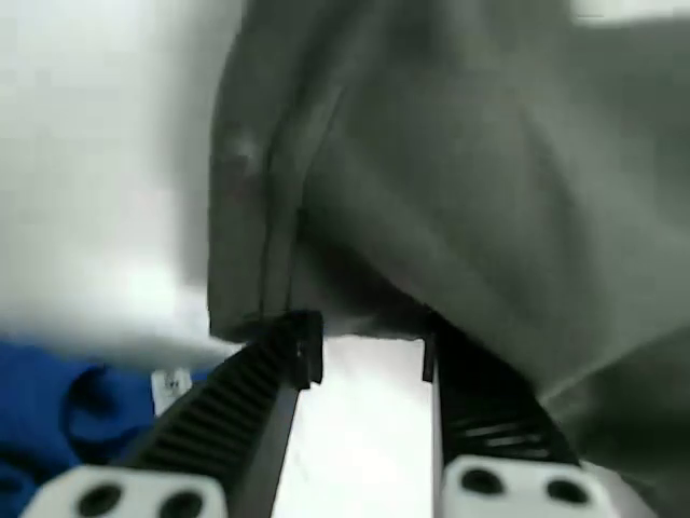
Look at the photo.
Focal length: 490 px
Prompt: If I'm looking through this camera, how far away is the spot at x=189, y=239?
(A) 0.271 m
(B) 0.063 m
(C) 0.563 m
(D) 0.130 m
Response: (D)

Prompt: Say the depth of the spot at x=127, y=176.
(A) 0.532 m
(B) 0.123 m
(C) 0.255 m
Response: (B)

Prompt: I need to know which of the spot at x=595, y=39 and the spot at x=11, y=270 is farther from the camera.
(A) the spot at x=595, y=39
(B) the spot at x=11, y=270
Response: (B)

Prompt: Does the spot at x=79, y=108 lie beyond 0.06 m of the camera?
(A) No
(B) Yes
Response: (B)

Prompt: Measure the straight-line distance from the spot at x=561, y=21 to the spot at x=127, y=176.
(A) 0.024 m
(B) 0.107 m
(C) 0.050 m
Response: (B)

